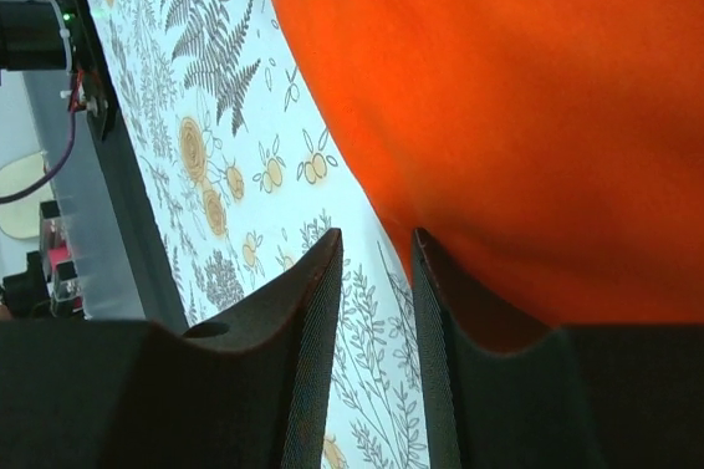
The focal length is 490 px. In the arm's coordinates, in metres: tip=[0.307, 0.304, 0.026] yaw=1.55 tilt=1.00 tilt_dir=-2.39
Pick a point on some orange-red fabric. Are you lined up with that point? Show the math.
Orange-red fabric: pixel (536, 52)
Going straight down, the gripper lands at: (395, 232)
Error right in the image: about 0.052 m
Error up in the image: about 0.054 m
Image right, in the arm's axes = (cos(yaw), sin(yaw)) = (cos(1.55), sin(1.55)) = (0.021, 1.000)
Image up, in the arm's axes = (-sin(yaw), cos(yaw)) = (-1.000, 0.021)
Move = error right * image right + error up * image up = 0.052 * (0.021, 1.000) + 0.054 * (-1.000, 0.021) = (-0.053, 0.053) m
New position = tip + move = (0.307, 0.304) + (-0.053, 0.053) = (0.254, 0.357) m
Distance to move = sqrt((-0.053)^2 + 0.053^2) = 0.075 m
Lined up (within 0.02 m)? 0.075 >= 0.02, so no
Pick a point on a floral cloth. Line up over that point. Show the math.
Floral cloth: pixel (246, 177)
Going straight down, the gripper lands at: (395, 232)
Error right in the image: about -0.113 m
Error up in the image: about -0.002 m
Image right, in the arm's axes = (cos(yaw), sin(yaw)) = (cos(1.55), sin(1.55)) = (0.021, 1.000)
Image up, in the arm's axes = (-sin(yaw), cos(yaw)) = (-1.000, 0.021)
Move = error right * image right + error up * image up = -0.113 * (0.021, 1.000) + (-0.002) * (-1.000, 0.021) = (0.000, -0.113) m
New position = tip + move = (0.307, 0.304) + (0.000, -0.113) = (0.307, 0.191) m
Distance to move = sqrt(0.000^2 + (-0.113)^2) = 0.113 m
Already lined up (within 0.02 m)? 0.113 >= 0.02, so no
